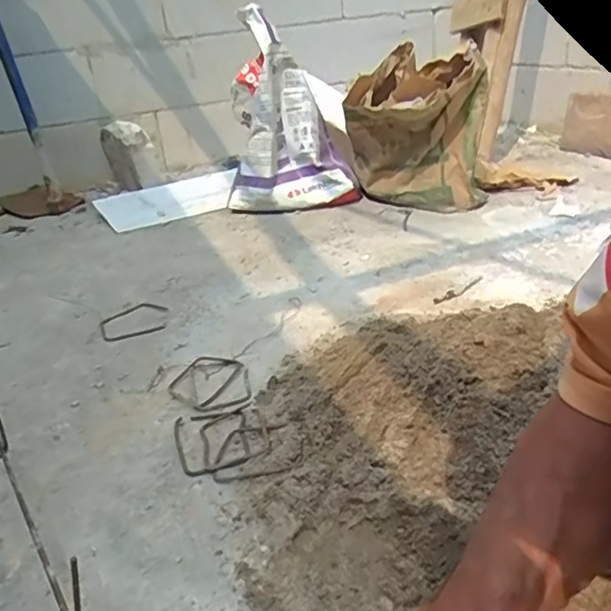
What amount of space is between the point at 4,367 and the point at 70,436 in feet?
0.788

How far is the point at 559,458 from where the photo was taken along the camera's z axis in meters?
0.331

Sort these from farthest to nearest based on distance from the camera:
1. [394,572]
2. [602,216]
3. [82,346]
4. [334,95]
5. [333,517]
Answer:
[334,95] → [602,216] → [82,346] → [333,517] → [394,572]

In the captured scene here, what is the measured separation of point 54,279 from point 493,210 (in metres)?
0.969

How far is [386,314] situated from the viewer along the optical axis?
940 mm

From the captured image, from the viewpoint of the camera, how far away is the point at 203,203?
5.276 feet

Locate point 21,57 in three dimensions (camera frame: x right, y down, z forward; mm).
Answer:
(-820, -714, 1677)

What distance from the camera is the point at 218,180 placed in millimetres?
1704

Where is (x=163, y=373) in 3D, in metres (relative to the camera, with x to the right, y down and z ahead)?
(-0.200, 0.096, 0.821)

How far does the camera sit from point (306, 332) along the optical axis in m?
0.901

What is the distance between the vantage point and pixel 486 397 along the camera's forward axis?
578 mm

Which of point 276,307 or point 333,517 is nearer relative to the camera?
point 333,517

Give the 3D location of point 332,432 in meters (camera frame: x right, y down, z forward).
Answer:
(0.028, 0.136, 0.622)

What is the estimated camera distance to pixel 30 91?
167.8 centimetres

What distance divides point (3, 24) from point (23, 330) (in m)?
1.121

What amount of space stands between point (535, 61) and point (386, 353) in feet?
5.522

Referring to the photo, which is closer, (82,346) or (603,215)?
(82,346)

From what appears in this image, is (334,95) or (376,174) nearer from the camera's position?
(376,174)

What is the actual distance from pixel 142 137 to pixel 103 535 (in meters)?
1.328

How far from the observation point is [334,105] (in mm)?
2163

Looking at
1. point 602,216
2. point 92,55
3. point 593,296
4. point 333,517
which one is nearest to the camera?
point 593,296

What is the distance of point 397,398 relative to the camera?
63.6 centimetres

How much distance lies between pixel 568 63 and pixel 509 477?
1.927m
